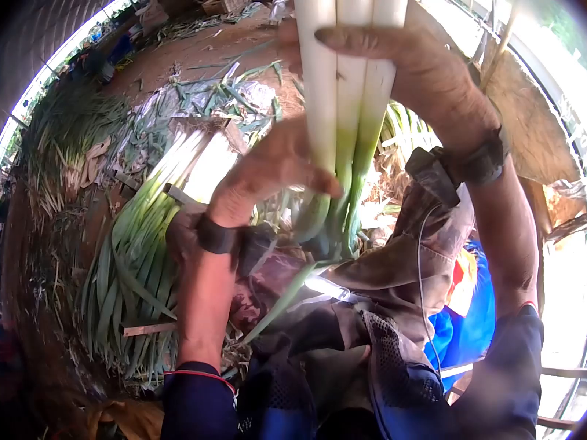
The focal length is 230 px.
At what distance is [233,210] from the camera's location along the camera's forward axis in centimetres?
25.4

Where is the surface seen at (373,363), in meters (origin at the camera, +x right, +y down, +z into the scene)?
(0.119, 0.214, 0.271)

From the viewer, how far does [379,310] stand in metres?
0.415

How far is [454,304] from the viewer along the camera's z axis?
59.6 centimetres

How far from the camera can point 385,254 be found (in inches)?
16.79

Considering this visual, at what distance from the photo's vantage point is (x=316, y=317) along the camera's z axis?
1.360 feet

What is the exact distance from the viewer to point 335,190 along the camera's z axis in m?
0.204

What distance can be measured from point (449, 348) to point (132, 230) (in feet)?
3.629

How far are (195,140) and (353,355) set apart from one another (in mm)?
756

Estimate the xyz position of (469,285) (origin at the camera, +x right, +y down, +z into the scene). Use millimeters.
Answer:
(640, 235, 606)

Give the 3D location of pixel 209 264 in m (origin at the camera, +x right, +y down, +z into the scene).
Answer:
(-0.102, 0.054, 0.259)

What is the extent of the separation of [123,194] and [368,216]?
0.881 metres

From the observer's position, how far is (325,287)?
44.5 cm

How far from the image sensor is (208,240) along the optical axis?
24.7 centimetres

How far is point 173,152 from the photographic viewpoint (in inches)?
26.25

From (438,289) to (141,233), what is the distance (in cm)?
70.2

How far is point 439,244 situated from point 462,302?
48.4cm
